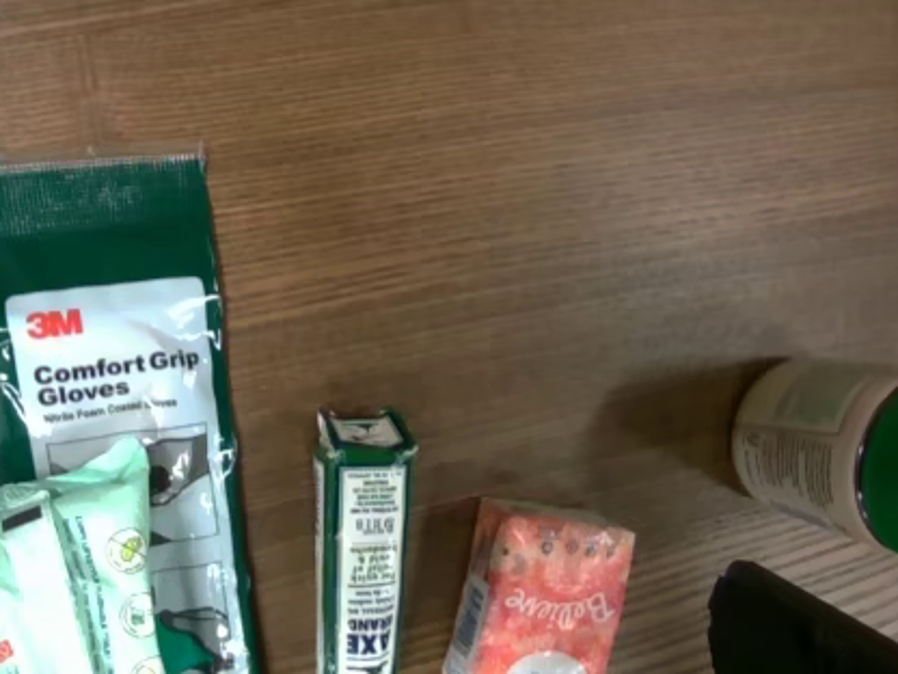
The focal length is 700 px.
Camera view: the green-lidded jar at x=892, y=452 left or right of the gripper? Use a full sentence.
To grasp the green-lidded jar at x=892, y=452, the jaws have to slide right.
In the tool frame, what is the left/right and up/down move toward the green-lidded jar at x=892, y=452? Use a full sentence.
The sideways and vertical offset from the gripper's axis to the green-lidded jar at x=892, y=452 is 17.5 centimeters right and 5.5 centimeters down.
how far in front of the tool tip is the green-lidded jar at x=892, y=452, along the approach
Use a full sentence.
Along the gripper's pointing direction, the green-lidded jar at x=892, y=452 lies ahead of the fingertips by 11.8 centimeters.
